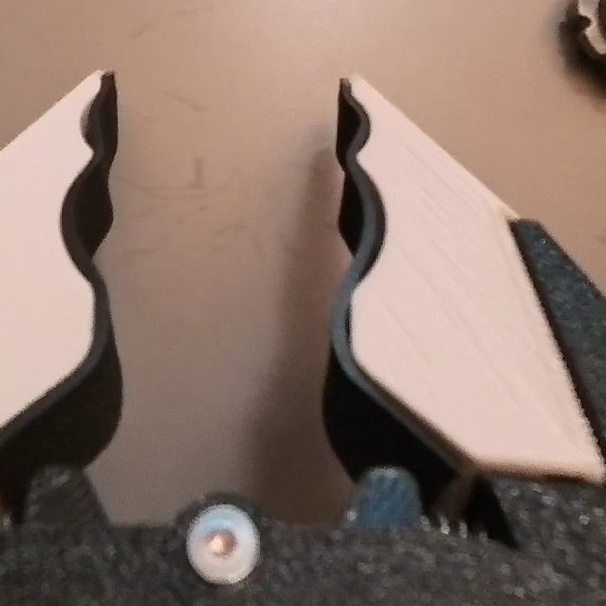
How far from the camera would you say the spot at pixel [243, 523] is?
approximately 6.1 centimeters

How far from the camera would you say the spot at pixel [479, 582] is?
approximately 5.9 centimeters

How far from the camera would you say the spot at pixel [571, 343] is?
approximately 8.1 centimeters

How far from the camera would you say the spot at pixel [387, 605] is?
approximately 5.7 centimeters

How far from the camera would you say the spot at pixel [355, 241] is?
approximately 11.1 centimeters

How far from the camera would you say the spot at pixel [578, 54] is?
approximately 17.4 centimeters

